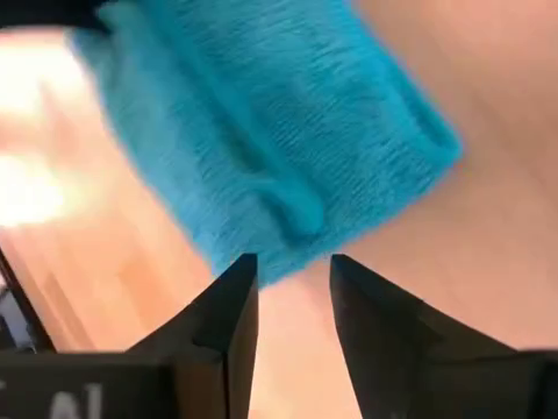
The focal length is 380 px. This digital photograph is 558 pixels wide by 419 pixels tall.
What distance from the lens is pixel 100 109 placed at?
209mm

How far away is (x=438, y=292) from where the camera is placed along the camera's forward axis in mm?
129

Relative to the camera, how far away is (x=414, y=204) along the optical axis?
124 millimetres

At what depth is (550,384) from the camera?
3.7 cm

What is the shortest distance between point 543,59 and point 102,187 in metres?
0.225

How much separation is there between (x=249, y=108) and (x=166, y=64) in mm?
41

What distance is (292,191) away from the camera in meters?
0.139

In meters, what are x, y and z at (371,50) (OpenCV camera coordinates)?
(0.028, -0.049, 0.117)

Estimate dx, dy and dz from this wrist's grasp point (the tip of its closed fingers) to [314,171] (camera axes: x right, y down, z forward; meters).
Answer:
(0.006, -0.032, 0.026)

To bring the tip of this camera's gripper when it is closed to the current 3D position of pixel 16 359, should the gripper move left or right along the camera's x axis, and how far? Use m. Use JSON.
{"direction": "left", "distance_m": 0.032}

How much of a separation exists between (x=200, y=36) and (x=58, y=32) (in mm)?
121

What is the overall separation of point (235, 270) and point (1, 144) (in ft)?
1.054

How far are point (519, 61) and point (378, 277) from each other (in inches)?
2.63

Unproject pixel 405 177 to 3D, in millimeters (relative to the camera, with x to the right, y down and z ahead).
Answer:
(40, -10, 121)

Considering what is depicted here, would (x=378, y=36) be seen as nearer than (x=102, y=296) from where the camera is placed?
Yes

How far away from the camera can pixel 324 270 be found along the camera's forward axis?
15.3 cm

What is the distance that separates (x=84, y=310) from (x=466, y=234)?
11.77 inches

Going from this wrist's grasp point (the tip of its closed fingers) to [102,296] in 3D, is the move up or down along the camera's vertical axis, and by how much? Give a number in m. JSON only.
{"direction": "down", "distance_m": 0.046}

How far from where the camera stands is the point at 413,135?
11.6cm

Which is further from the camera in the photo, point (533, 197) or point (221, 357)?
point (533, 197)

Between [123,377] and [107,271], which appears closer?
[123,377]

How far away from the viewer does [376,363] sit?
0.246 ft

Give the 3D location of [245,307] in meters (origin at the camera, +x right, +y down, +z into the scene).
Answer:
(-0.006, 0.019, 0.071)

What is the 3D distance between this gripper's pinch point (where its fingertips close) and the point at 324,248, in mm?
34

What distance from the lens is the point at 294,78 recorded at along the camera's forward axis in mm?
132

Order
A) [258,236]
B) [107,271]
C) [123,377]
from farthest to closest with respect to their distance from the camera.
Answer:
1. [107,271]
2. [258,236]
3. [123,377]

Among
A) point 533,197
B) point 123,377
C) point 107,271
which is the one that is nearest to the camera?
point 123,377
